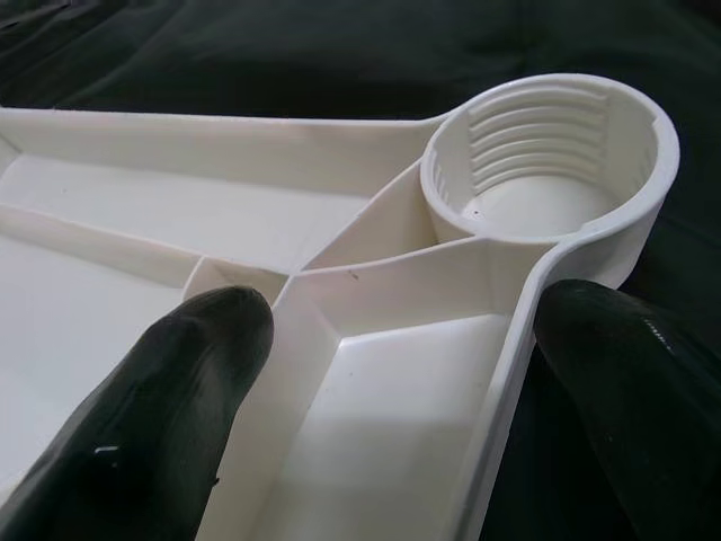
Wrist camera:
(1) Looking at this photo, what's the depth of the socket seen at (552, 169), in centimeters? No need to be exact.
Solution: about 14cm
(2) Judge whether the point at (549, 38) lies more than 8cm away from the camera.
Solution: yes
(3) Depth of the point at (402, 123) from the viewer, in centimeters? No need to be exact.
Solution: about 14cm
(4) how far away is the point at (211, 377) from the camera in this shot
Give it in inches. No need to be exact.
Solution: about 3in
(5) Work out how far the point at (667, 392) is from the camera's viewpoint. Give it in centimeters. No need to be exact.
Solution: about 6cm
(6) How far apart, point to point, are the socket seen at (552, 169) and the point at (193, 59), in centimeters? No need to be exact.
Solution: about 23cm
